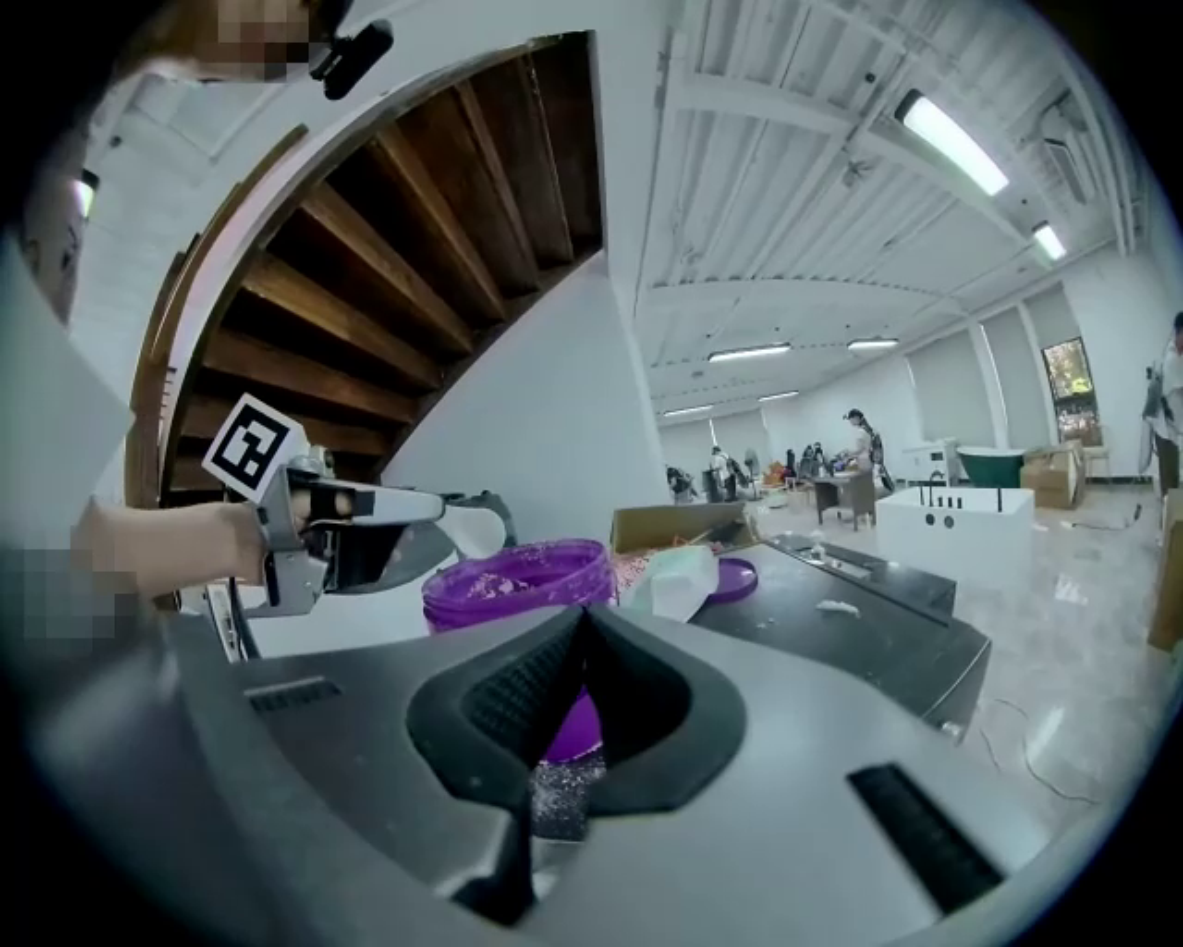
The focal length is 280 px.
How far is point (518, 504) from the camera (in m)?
1.540
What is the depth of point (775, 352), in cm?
307.1
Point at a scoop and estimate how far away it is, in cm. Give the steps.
Pixel: (475, 529)
Edge pixels: (442, 531), (505, 531)
Size in the image = 505 - 442 = 63 px
True size: about 5.9 cm
Distance = focal length * true size / size in the image = 280 * 5.9 / 63 = 26.2 cm
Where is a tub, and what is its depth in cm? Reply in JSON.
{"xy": [518, 581], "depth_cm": 28.9}
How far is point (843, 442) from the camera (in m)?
3.352
